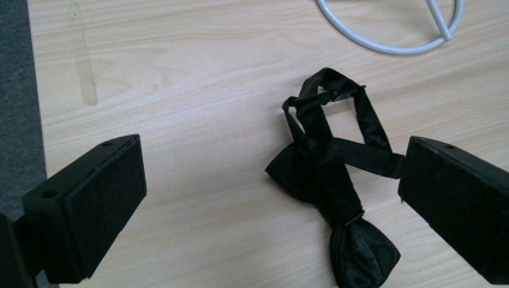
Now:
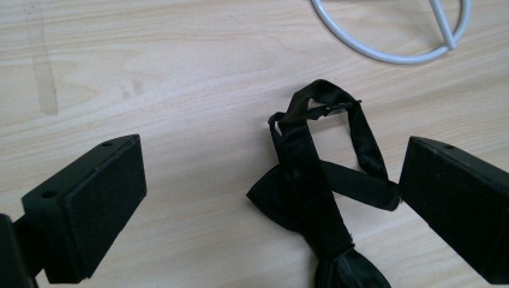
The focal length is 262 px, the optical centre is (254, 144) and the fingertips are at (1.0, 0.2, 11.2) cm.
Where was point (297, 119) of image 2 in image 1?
[309, 98]
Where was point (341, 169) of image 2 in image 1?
[350, 144]
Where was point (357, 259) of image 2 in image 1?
[367, 228]
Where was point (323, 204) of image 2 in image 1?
[335, 173]
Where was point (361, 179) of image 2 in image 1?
[368, 151]
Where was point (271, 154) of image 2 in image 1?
[286, 135]
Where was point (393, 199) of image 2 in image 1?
[397, 168]
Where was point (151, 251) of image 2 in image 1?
[181, 222]
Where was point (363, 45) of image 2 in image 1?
[365, 39]
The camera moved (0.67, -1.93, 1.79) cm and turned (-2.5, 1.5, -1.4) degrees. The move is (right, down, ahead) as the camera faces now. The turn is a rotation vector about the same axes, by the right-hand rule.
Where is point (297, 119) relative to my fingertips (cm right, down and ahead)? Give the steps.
In image 1: (309, 98)
Lens distortion: small
With the camera's turn undone = (309, 98) rotated by (2.5, -1.5, 1.4) degrees = (304, 88)
Shift in y = 88 - 119 = -31 px
Pixels from centre = 88 - 144 = -56 px
Depth = (focal length · move down - pixels from centre · move ahead) / shift = (262 · (-1.93) - (-56) · 1.79) / (-31) = (-505.66 - (-100.24)) / (-31) = -405.42 / (-31) = 13.1 cm
Right of the camera = (x - centre x) · depth / focal length = (297 - 254) · 13.1 / 262 = 2.1 cm
Down from the camera = (y - centre y) · depth / focal length = (119 - 144) · 13.1 / 262 = -1.2 cm
Offset = (right, down, depth) - fingertips = (2.1, -1.2, 13.1) - (1.0, 0.2, 11.2) = (1.1, -1.4, 1.9) cm
Is that point where the fingertips would close? no
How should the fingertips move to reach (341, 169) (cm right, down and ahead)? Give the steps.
In image 1: (350, 144)
Lens distortion: small
With the camera's turn undone = (350, 144) rotated by (2.5, -1.5, 1.4) degrees = (342, 135)
Shift in y = 135 - 169 = -34 px
Pixels from centre = 135 - 144 = -9 px
Depth = (focal length · move down - pixels from centre · move ahead) / shift = (262 · (-1.93) - (-9) · 1.79) / (-34) = (-505.66 - (-16.11)) / (-34) = -489.55 / (-34) = 14.4 cm
Right of the camera = (x - centre x) · depth / focal length = (341 - 254) · 14.4 / 262 = 4.8 cm
Down from the camera = (y - centre y) · depth / focal length = (169 - 144) · 14.4 / 262 = 1.4 cm
Offset = (right, down, depth) - fingertips = (4.8, 1.4, 14.4) - (1.0, 0.2, 11.2) = (3.8, 1.2, 3.2) cm
Is that point where the fingertips would close? no
